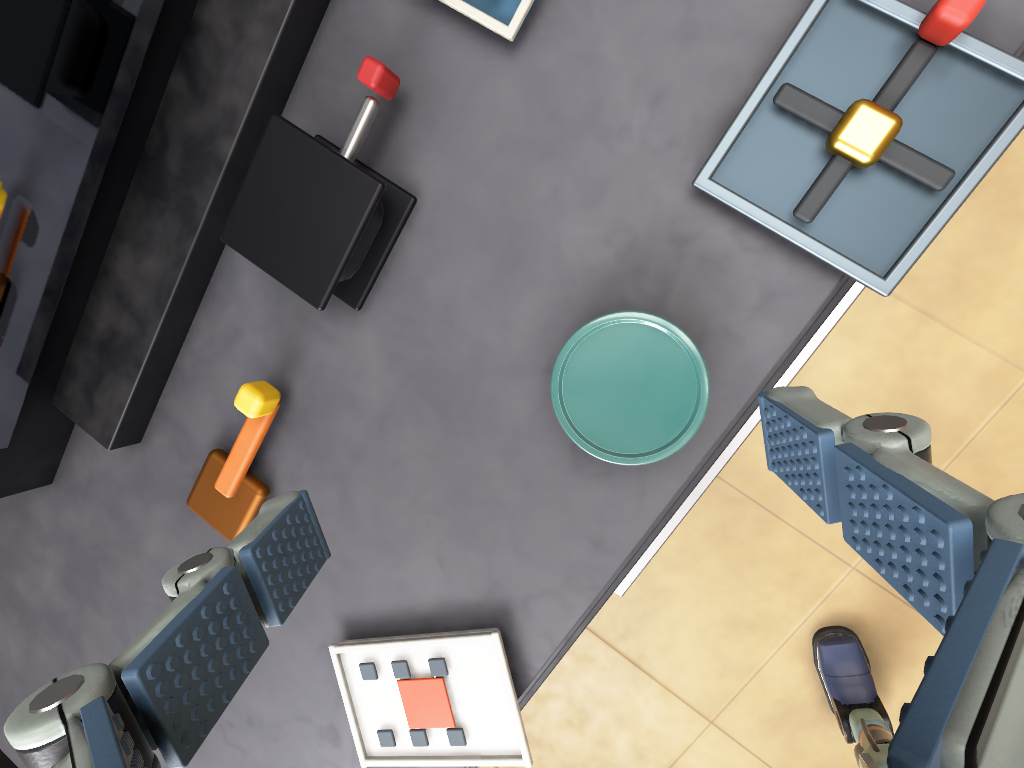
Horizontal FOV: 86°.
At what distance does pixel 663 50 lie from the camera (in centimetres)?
32.5

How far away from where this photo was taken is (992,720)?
59 millimetres

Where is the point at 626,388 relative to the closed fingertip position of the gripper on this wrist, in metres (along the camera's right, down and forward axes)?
(0.062, -0.026, 0.156)

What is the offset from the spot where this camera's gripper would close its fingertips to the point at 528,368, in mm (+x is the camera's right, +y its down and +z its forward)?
(5, -39, 204)

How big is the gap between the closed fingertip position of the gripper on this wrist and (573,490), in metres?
0.214

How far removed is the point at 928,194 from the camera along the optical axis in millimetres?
291

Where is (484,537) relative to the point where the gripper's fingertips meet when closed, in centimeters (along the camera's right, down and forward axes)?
(-2.6, 8.2, 23.0)

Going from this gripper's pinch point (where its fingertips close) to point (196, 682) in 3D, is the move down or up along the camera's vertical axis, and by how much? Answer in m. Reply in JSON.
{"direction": "down", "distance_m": 0.034}

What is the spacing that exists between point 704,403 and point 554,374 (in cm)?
8.8

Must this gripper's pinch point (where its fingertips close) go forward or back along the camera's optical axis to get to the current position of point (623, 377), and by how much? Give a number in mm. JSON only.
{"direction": "forward", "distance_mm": 156}

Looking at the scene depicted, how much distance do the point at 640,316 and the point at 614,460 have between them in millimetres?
87

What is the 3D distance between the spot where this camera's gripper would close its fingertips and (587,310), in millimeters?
208

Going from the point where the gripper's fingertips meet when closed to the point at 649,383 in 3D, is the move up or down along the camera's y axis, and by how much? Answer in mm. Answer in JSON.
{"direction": "up", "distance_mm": 29}

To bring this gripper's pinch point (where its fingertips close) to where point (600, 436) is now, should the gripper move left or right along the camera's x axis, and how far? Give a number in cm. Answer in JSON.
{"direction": "right", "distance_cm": 4.8}

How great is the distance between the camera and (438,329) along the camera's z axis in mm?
387

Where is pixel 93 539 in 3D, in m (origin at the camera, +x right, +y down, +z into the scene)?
(-0.389, 0.145, 0.509)

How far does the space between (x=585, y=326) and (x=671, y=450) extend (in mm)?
88

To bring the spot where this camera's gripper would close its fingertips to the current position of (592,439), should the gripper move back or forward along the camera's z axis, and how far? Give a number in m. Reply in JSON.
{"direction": "forward", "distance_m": 0.165}

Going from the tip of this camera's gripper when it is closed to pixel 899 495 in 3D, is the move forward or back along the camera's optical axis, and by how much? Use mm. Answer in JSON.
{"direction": "back", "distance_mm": 70}

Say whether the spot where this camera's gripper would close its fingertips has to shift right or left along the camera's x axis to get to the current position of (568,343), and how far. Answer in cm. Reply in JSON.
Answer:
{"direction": "right", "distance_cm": 2.8}
